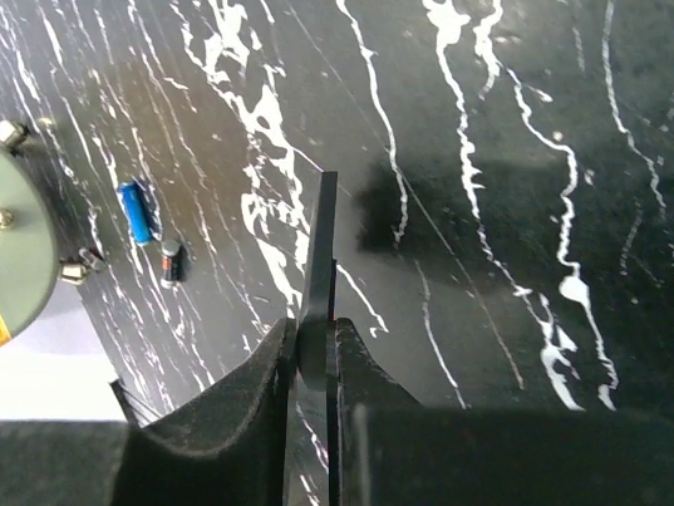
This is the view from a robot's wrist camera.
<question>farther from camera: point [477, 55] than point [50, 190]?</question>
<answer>No</answer>
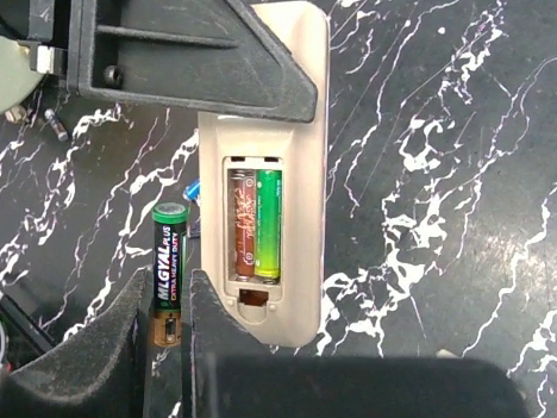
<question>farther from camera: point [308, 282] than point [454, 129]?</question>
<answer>No</answer>
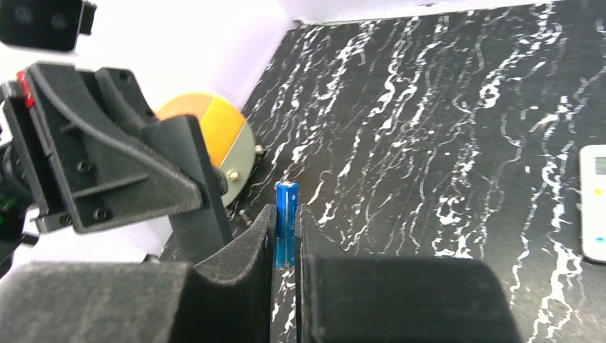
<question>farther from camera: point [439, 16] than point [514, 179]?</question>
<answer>Yes</answer>
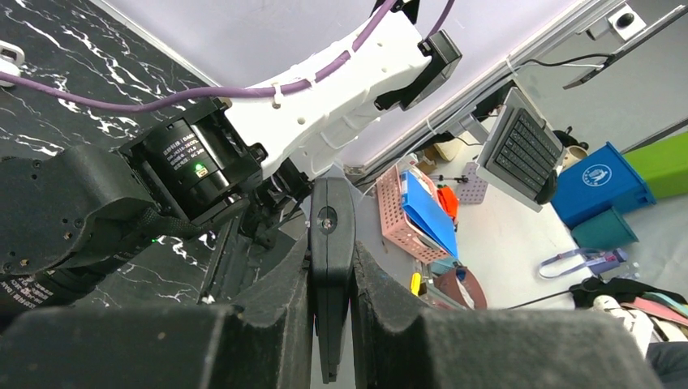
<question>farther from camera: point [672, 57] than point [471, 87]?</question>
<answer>Yes</answer>
